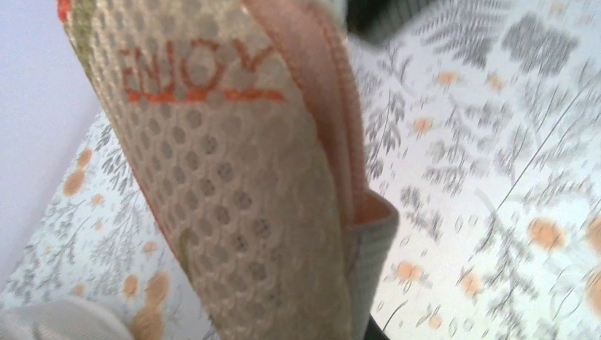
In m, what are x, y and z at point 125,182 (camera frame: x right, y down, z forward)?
(-0.235, 0.016, 0.424)

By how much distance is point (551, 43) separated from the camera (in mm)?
289

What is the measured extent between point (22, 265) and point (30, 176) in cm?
12.4

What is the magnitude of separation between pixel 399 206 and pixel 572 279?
130 mm

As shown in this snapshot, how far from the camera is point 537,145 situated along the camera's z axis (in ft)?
0.85

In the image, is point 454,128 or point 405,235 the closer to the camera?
point 405,235

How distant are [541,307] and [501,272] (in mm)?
31

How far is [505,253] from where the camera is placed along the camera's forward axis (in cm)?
23.8

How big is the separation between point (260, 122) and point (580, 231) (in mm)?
281

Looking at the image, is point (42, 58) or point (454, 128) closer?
point (454, 128)

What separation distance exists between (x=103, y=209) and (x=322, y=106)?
46.0 centimetres

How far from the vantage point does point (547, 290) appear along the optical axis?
0.723 ft

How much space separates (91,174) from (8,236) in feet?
0.43

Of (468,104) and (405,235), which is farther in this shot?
(468,104)

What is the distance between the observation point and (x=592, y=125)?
0.821ft

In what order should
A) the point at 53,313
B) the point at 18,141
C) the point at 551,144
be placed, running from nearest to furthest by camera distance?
the point at 551,144 → the point at 53,313 → the point at 18,141

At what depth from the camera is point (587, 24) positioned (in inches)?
11.17

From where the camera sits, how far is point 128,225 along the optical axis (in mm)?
391

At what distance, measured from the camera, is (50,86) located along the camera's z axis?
45.8 centimetres

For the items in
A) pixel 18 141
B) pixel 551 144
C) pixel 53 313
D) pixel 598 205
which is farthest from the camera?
pixel 18 141

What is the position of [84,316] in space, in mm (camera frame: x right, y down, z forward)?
(-206, 139, 300)

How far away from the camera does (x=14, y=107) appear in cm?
42.4

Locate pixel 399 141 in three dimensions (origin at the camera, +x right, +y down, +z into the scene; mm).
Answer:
(96, -27, 305)
